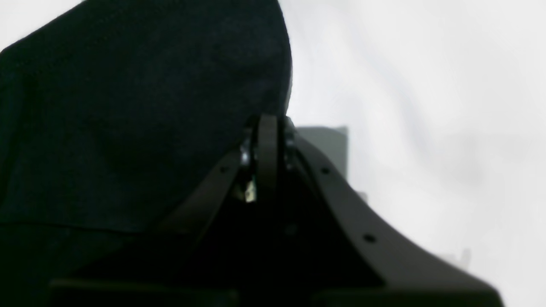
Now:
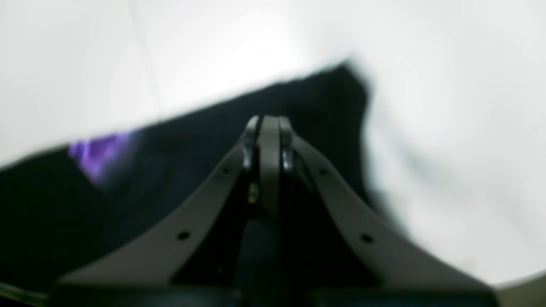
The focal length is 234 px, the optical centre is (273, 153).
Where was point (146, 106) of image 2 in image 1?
out of view
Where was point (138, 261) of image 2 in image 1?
on the gripper
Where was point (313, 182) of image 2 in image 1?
on the gripper
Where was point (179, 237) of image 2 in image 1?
on the gripper
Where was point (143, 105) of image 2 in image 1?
out of view
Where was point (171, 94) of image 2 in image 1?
out of view
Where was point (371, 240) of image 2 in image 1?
on the gripper
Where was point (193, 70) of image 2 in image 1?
out of view
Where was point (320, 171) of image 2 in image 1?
on the gripper
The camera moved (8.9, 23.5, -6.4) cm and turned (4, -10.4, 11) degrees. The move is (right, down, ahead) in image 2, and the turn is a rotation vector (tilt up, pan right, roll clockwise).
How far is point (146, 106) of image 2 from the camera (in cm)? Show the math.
In image 1: out of view, so can't triangulate
Depth ≈ 22.3 cm
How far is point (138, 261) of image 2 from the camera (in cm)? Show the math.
In image 1: it moves with the camera, so can't triangulate
Depth ≈ 5.1 cm
